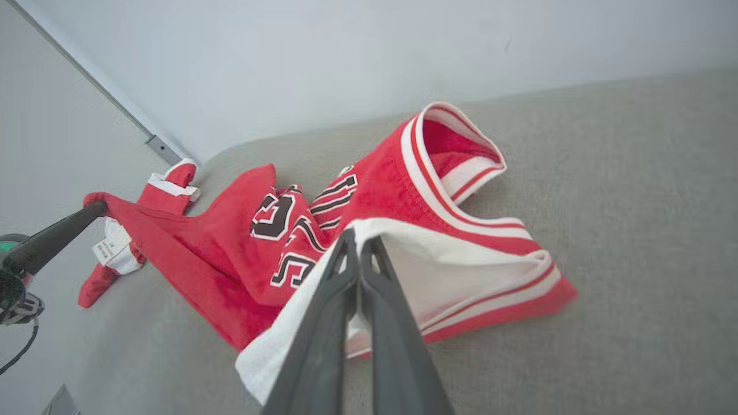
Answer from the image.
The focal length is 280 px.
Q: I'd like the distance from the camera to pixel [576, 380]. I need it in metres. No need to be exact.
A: 0.13
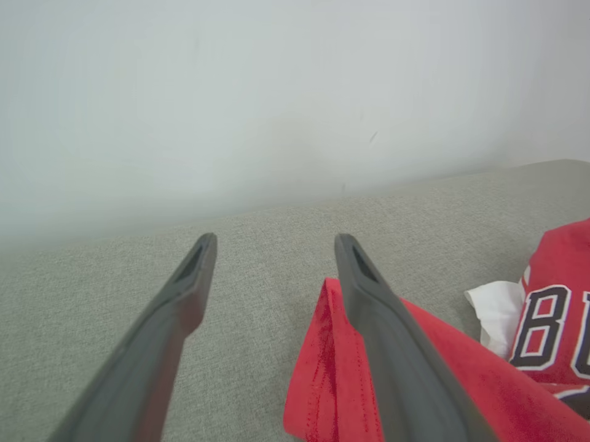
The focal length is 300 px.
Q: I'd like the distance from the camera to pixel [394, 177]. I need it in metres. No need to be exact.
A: 0.56
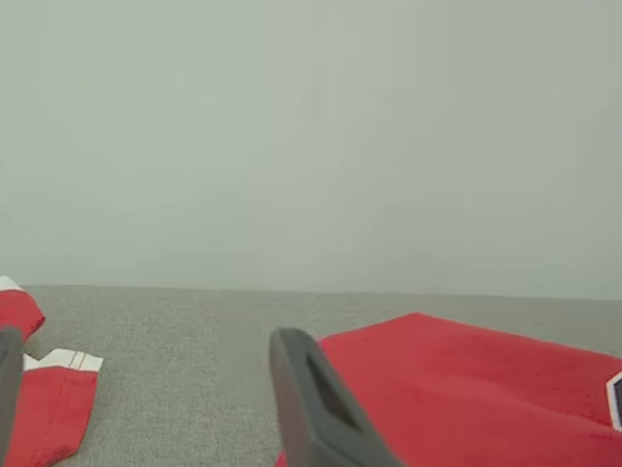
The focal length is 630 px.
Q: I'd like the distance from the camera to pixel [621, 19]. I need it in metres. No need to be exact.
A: 0.62
